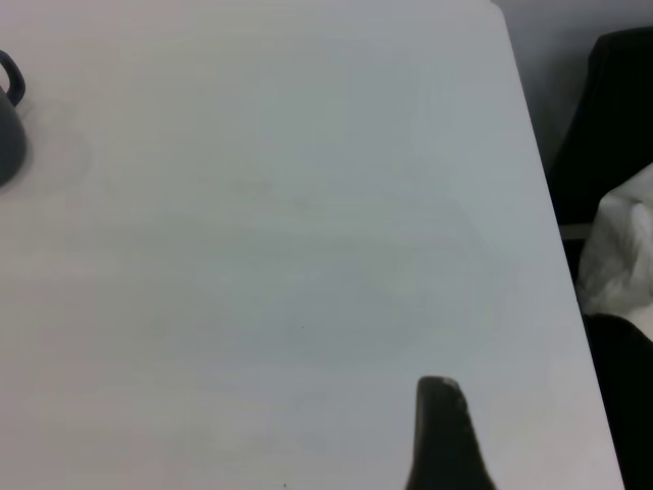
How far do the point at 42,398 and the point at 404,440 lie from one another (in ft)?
0.879

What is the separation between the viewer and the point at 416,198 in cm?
58.3

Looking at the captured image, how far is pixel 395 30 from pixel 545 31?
0.220 metres

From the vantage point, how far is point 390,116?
631 millimetres

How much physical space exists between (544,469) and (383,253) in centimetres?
21.1

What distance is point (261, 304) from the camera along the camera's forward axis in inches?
20.14

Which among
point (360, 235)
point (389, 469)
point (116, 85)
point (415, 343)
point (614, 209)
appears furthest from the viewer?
point (614, 209)

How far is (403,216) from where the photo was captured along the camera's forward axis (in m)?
0.570

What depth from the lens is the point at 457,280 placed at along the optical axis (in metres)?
0.542

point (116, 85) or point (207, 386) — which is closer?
point (207, 386)

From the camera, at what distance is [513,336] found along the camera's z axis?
52.0 centimetres

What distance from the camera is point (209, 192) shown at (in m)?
0.562

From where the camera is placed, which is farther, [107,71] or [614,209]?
[614,209]

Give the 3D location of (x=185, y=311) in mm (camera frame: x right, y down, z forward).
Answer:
(-109, 50, 502)

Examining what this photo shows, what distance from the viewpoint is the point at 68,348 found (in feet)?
1.564

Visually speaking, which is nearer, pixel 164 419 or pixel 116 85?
pixel 164 419

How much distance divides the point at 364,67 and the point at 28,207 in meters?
0.360

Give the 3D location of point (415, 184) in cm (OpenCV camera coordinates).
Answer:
(9.0, -6.3, 59.1)

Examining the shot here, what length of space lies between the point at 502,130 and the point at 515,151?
1.14 inches

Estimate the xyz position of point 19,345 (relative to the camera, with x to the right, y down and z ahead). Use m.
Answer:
(-0.228, 0.072, 0.474)

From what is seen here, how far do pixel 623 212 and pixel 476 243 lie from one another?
35.9 cm

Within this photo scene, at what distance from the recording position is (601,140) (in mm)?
851

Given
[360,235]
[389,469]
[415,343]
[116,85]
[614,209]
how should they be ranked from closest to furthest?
[389,469] < [415,343] < [360,235] < [116,85] < [614,209]
